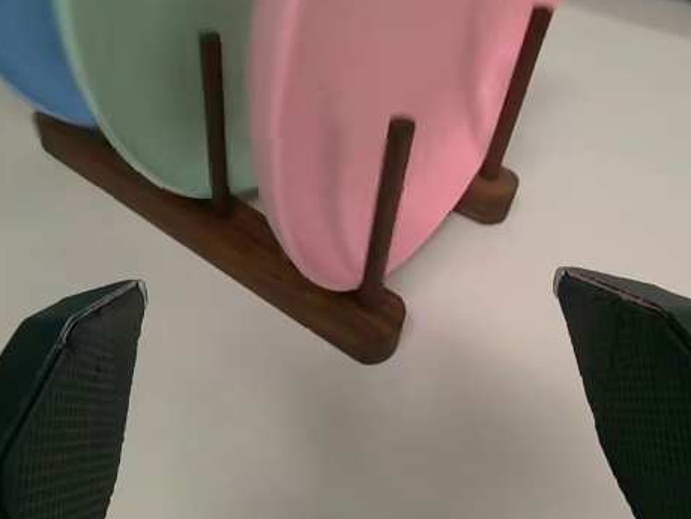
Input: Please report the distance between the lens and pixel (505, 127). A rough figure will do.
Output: Pixel (505, 127) sits about 26 centimeters away.
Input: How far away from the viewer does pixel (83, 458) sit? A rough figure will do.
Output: About 7 centimeters from the camera.
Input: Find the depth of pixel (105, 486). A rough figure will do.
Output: The camera is 8 centimeters from pixel (105, 486).
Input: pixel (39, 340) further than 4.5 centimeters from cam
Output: Yes
